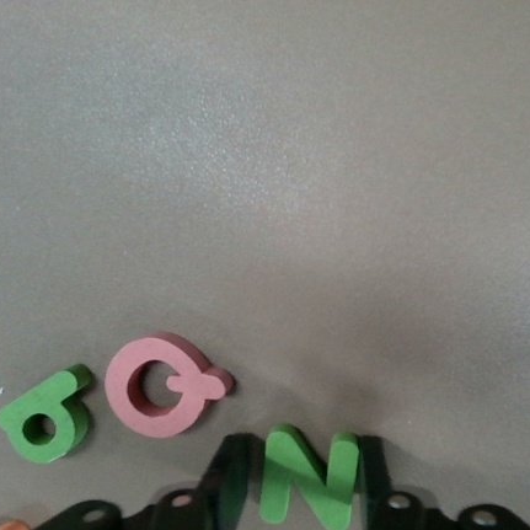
For a two-finger grasp, how wide is the pink letter near (201, 381)?
Answer:
around 3.4 centimeters
Say the depth of the pink letter near (201, 381).
Answer:
around 14.9 centimeters
